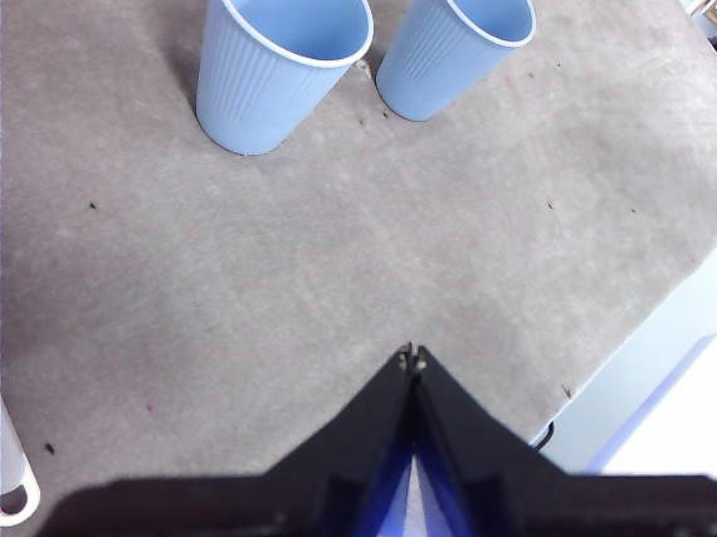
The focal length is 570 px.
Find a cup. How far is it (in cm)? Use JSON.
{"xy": [289, 16], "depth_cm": 33.3}
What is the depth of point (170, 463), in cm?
27.1
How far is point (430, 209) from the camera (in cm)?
41.9
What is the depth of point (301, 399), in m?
0.314
